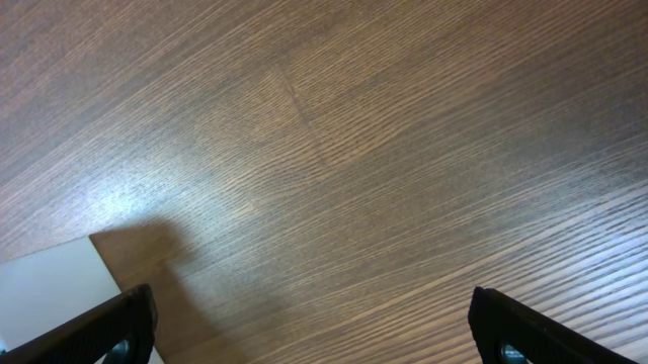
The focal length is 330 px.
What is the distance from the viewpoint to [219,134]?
0.289 metres

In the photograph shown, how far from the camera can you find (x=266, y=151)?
28.3cm

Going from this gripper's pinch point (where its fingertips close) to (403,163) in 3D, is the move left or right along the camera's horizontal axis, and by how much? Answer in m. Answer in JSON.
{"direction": "right", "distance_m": 0.067}

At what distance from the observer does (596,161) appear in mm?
242

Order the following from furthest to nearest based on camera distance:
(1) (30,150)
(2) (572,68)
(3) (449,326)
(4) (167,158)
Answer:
(1) (30,150) > (4) (167,158) > (3) (449,326) > (2) (572,68)

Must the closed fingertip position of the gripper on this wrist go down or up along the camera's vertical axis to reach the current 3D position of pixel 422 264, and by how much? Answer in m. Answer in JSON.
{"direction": "down", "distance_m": 0.034}

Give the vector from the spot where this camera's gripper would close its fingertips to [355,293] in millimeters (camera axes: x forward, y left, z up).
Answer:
(189, -30, -63)

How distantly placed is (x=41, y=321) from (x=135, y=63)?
0.733 feet

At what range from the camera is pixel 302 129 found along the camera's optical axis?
27.6 centimetres

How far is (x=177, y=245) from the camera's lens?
0.307 m

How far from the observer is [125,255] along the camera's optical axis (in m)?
0.318

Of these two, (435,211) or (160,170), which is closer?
(435,211)

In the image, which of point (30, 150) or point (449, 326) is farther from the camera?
point (30, 150)

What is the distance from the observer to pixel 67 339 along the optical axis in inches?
2.44

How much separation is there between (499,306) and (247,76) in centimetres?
25.6

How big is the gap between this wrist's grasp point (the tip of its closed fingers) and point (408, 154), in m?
0.192

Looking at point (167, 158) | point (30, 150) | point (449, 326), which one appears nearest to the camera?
point (449, 326)

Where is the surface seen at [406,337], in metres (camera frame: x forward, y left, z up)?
(0.280, -0.073, -0.134)

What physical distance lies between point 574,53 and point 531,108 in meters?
0.048

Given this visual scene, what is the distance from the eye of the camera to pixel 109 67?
0.300m

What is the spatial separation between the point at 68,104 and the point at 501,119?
386mm

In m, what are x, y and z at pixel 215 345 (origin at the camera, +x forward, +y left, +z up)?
(0.312, 0.101, -0.157)

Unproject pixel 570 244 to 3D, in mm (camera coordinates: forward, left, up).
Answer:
(251, -193, -49)

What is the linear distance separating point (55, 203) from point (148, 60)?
0.175 metres

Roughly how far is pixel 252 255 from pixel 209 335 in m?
0.094

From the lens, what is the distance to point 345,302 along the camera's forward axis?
28.6 cm

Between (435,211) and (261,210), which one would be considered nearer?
(435,211)
